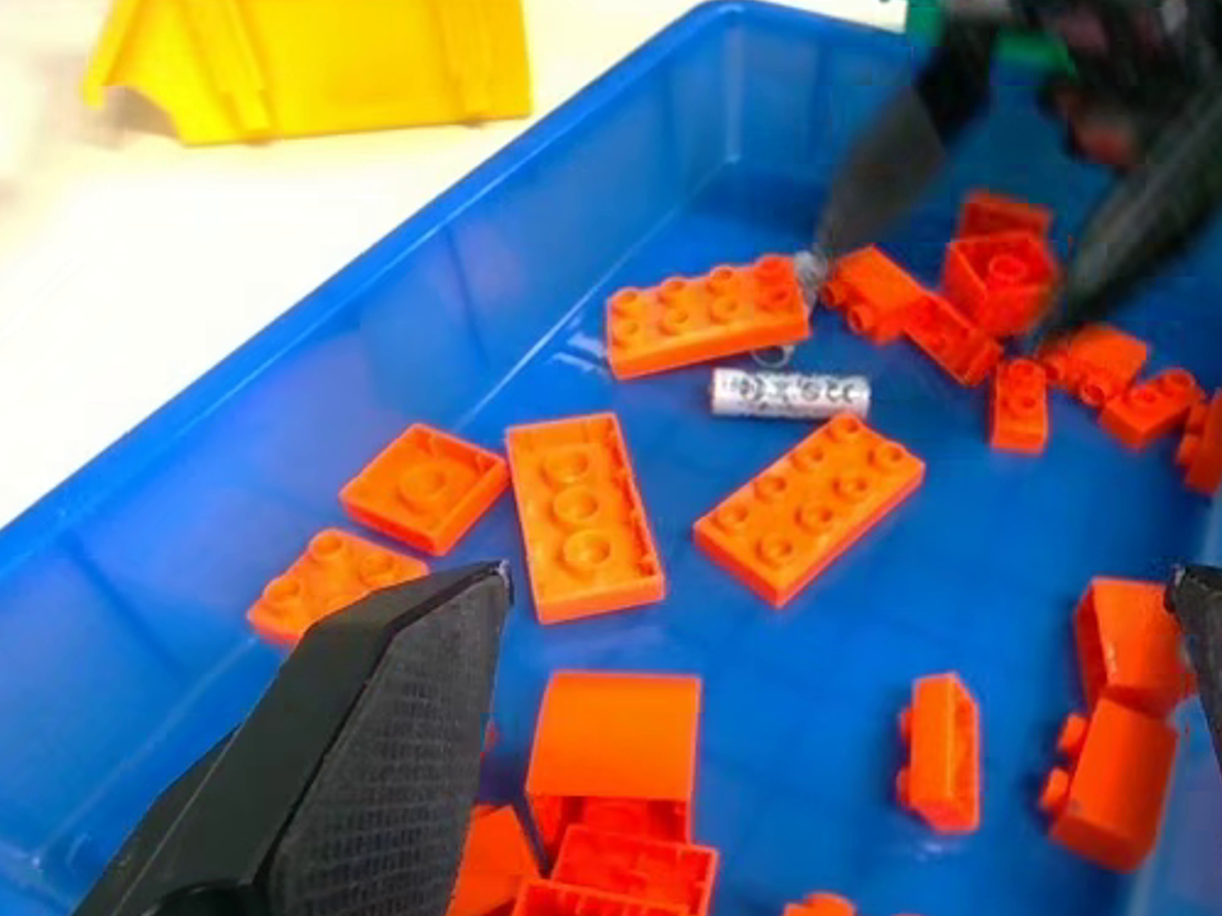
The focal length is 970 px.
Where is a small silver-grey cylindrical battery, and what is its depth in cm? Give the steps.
Pixel: (767, 395)
Opposite edges: (710, 391), (867, 398)
Apparent size = sqrt((867 - 710)**2 + (398 - 391)**2) = 157 px
True size ~ 4.5 cm
Distance from the camera = focal length * true size / apparent size = 970 * 4.5 / 157 = 27.8 cm
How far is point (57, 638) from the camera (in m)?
0.183
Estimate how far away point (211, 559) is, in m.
0.211
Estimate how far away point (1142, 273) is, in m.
0.222
